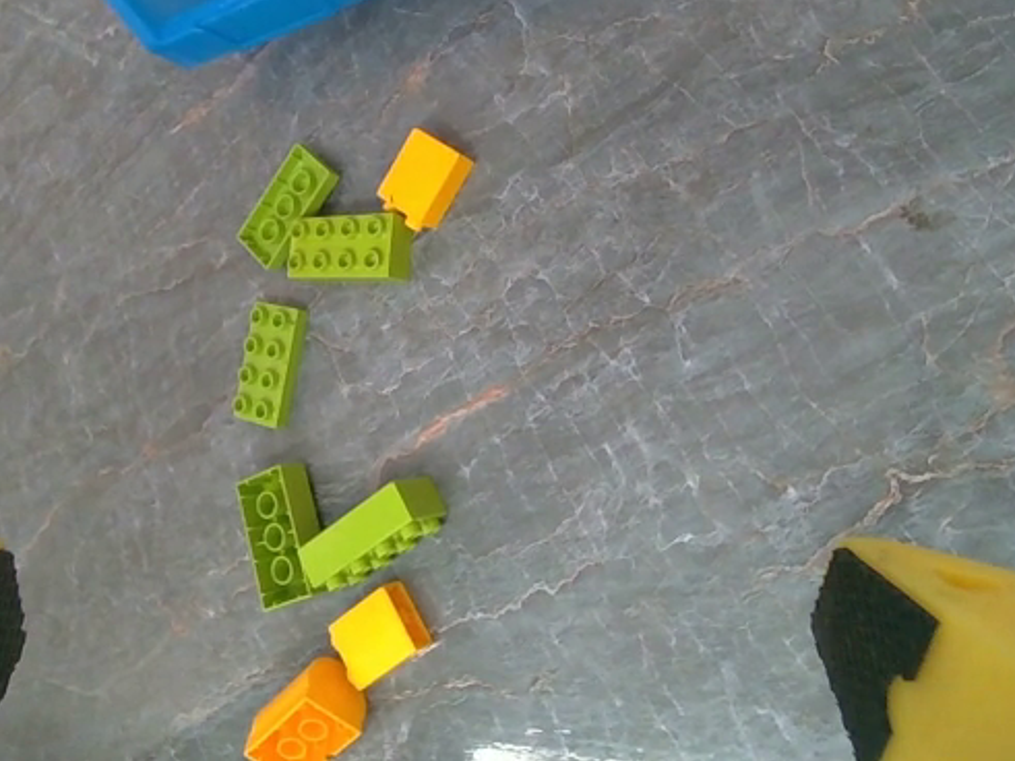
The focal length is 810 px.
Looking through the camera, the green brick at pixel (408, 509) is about 35 cm away.
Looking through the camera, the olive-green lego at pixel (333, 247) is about 41 cm away.
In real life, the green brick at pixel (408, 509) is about 7 cm long.
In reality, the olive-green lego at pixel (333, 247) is 3 cm wide.
